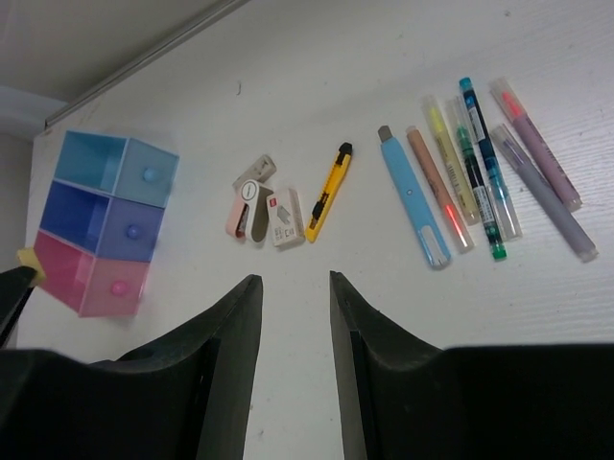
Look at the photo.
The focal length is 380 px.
Which one is closer up, the point at (1, 316) or the point at (335, 90)? The point at (1, 316).
How far from the point at (421, 305) is the point at (131, 170)? Don't use digits. Thirty-seven centimetres.
From where this photo was taken, how far away is the point at (453, 128)? Don't use digits. Thirty-two centimetres.
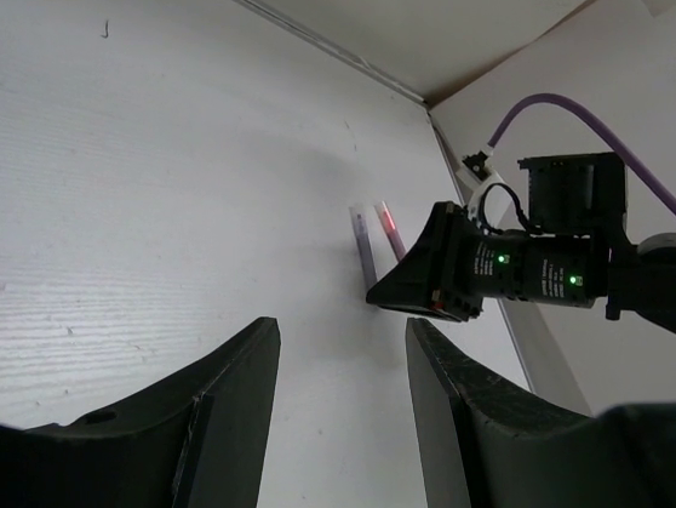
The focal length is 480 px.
Which one is closer up, the point at (490, 250) or the point at (256, 354)? The point at (256, 354).
How far from the point at (490, 250) is the point at (326, 344)? Don't use digits. Sixteen centimetres.
From where this photo was taken, how far away is the point at (669, 154)? Don't use digits. Sixty-eight centimetres.
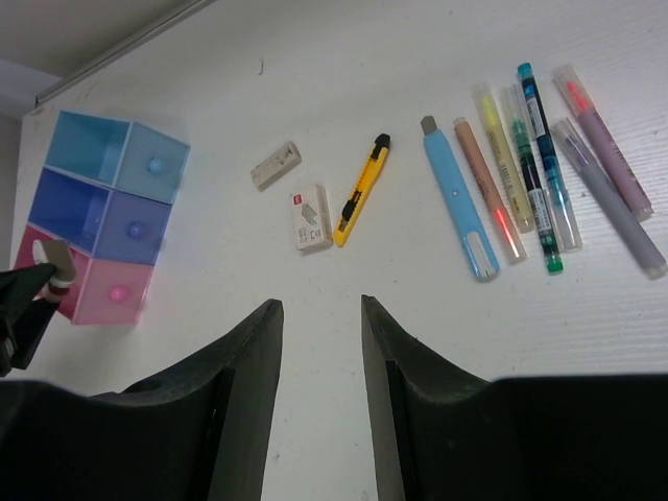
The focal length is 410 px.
Which one is closer up, the point at (341, 300) or the point at (588, 360)? The point at (588, 360).
How far from the point at (127, 464) is the point at (599, 266)? Don't use digits. Thirty centimetres.
From where this photo was taken, how far away is the point at (127, 464)? Don't use digits. Five centimetres.
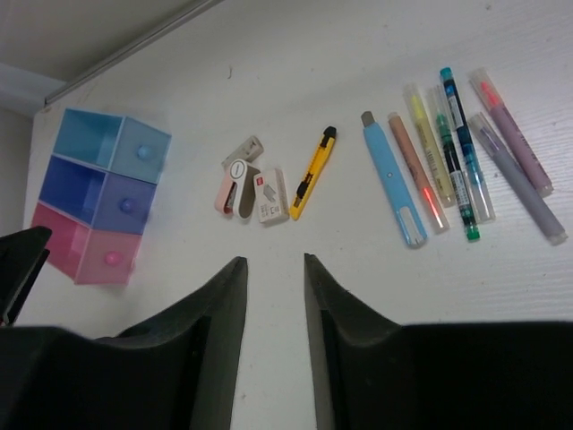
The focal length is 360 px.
Which one is closer up, the point at (460, 176) or the point at (338, 305)? The point at (338, 305).
How far from the point at (518, 78) is the point at (338, 305)? Don't use digits. Thirty centimetres.
From where this photo was taken, how far away is the point at (114, 207)? Don't use digits. Forty-six centimetres.
